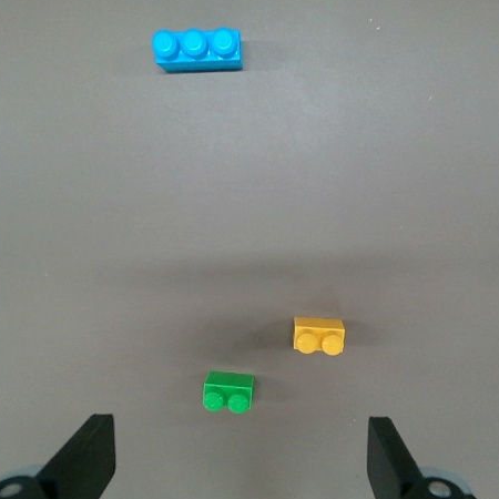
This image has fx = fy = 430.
**After swapping the green brick near (228, 390) with the yellow block near (315, 333), is the green brick near (228, 390) on the left or right side of the yellow block near (315, 333), as seen by the camera?**
right

**Would it be false to say the green brick near (228, 390) is to the left of the yellow block near (315, 333) from the camera's view?**
no

